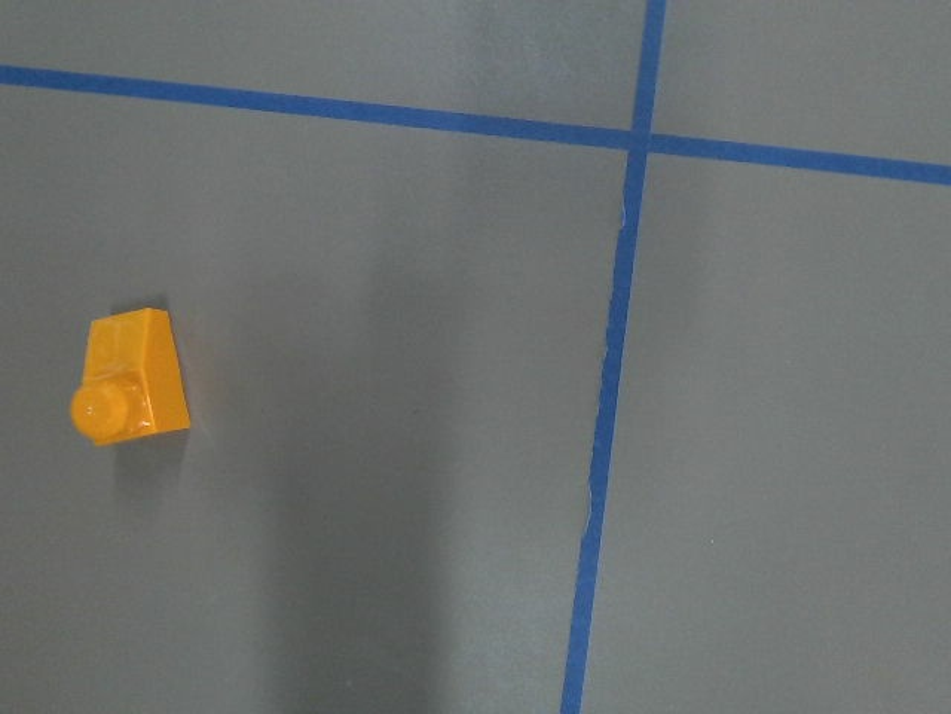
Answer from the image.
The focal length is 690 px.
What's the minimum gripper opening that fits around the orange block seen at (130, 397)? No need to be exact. 2 inches
